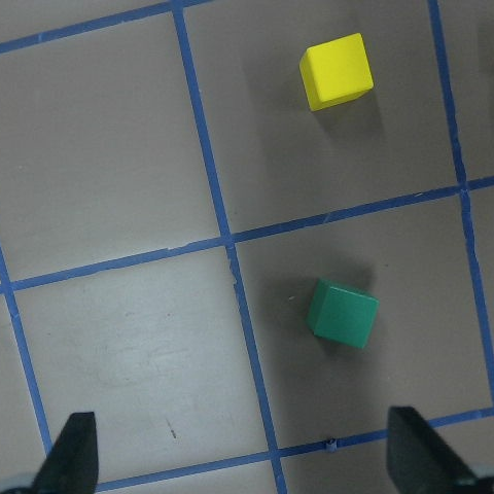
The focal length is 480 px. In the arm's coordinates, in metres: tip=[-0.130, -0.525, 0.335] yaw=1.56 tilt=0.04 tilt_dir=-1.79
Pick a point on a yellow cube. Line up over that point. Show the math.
Yellow cube: at (334, 67)
Where the gripper would land: (227, 272)
Error right in the image ≈ 0.097 m
Error up in the image ≈ 0.191 m
Image right, in the arm's axes = (cos(yaw), sin(yaw)) = (cos(1.56), sin(1.56)) = (0.011, 1.000)
Image up, in the arm's axes = (-sin(yaw), cos(yaw)) = (-1.000, 0.011)
Move = error right · image right + error up · image up = 0.097 · (0.011, 1.000) + 0.191 · (-1.000, 0.011) = (-0.190, 0.099) m
New position = tip + move = (-0.130, -0.525) + (-0.190, 0.099) = (-0.320, -0.426) m
Distance to move = √((-0.190)² + 0.099²) = 0.214 m
Lined up already (within 0.02 m)? 0.214 ≥ 0.02, so no
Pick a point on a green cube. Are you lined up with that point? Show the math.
Green cube: at (341, 313)
Where the gripper would land: (227, 272)
Error right in the image ≈ 0.107 m
Error up in the image ≈ -0.034 m
Image right, in the arm's axes = (cos(yaw), sin(yaw)) = (cos(1.56), sin(1.56)) = (0.011, 1.000)
Image up, in the arm's axes = (-sin(yaw), cos(yaw)) = (-1.000, 0.011)
Move = error right · image right + error up · image up = 0.107 · (0.011, 1.000) + (-0.034) · (-1.000, 0.011) = (0.035, 0.107) m
New position = tip + move = (-0.130, -0.525) + (0.035, 0.107) = (-0.095, -0.418) m
Distance to move = √(0.035² + 0.107²) = 0.113 m
Lined up (within 0.02 m)? 0.113 ≥ 0.02, so no
